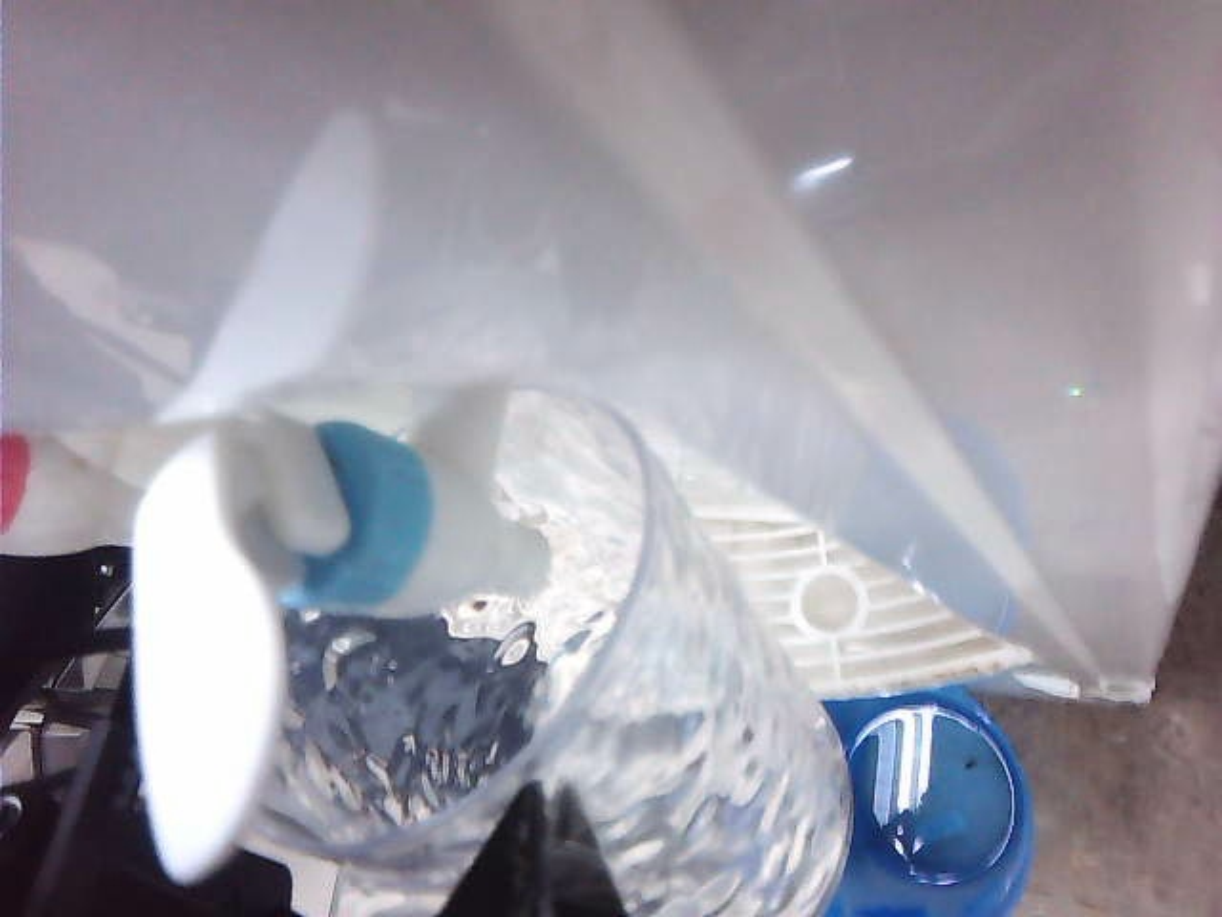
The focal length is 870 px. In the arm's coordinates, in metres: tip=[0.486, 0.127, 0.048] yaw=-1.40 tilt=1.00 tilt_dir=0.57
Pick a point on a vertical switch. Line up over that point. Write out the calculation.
Vertical switch: at (201, 669)
Going straight down, the gripper lands at: (747, 787)
Gap right in the image ≈ -0.013 m
Gap up in the image ≈ 0.010 m
Image right, in the arm's axes = (cos(yaw), sin(yaw)) = (cos(-1.40), sin(-1.40)) = (0.170, -0.985)
Image up, in the arm's axes = (-sin(yaw), cos(yaw)) = (0.985, 0.170)
Move = gap right × image right + gap up × image up = -0.013 × (0.170, -0.985) + 0.010 × (0.985, 0.170) = (0.008, 0.015) m
Target = tip + move = (0.486, 0.127) + (0.008, 0.015) = (0.494, 0.142) m
Distance to move = √(0.008² + 0.015²) = 0.017 m
Lined up already (within 0.02 m)? 0.017 < 0.02, so yes
